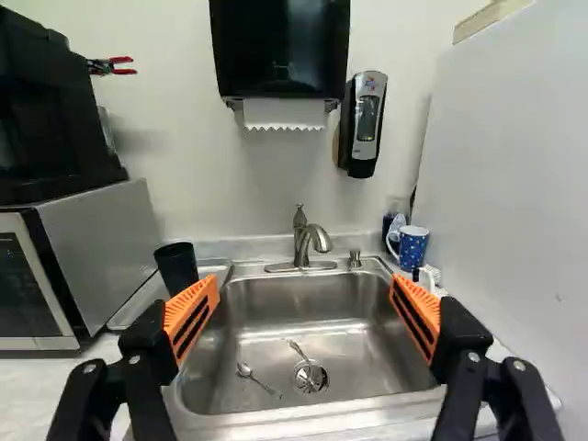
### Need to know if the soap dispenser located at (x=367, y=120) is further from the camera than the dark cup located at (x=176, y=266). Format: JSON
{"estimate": true}

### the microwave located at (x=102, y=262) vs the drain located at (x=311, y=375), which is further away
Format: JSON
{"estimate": "drain"}

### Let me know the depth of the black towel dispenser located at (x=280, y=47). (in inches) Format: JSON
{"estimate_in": 18.0}

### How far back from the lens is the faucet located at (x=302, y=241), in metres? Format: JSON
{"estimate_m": 0.693}

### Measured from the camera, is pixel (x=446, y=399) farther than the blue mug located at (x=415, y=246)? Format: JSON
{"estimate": false}

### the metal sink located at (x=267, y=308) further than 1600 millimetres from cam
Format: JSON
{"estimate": false}

